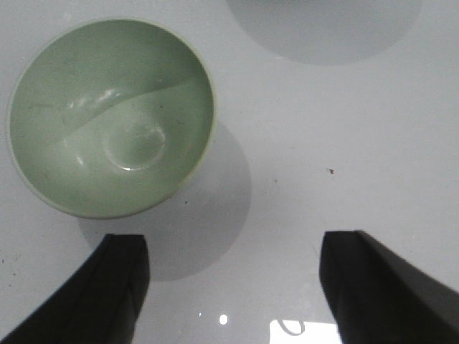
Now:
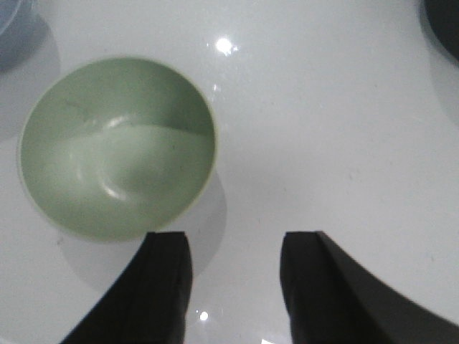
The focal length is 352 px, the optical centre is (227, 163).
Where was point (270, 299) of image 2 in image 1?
hidden
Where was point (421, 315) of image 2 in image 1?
on the gripper
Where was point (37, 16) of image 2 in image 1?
out of view
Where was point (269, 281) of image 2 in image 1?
hidden
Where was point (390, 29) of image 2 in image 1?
out of view
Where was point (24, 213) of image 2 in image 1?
out of view
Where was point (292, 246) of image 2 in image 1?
on the gripper
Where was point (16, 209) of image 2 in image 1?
out of view
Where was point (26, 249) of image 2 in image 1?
out of view
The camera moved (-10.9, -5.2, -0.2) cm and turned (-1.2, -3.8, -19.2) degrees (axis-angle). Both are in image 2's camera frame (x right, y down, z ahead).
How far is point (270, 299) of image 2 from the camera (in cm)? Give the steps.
Match in image 1: hidden, so can't triangulate
Estimated depth ≈ 26.8 cm
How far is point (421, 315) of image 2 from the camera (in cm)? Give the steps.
Match in image 1: it moves with the camera, so can't triangulate
Estimated depth ≈ 7.2 cm
